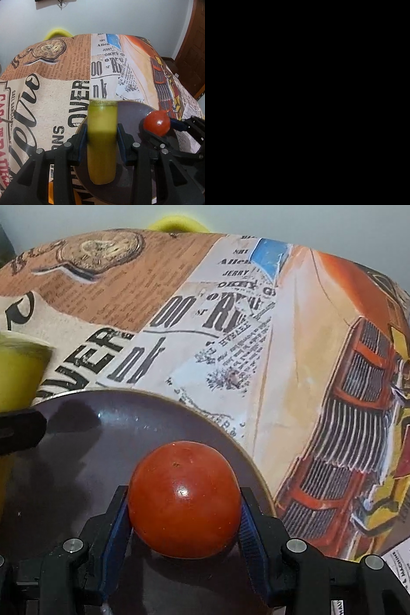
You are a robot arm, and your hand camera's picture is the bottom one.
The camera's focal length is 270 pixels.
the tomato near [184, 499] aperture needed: 4.4 centimetres
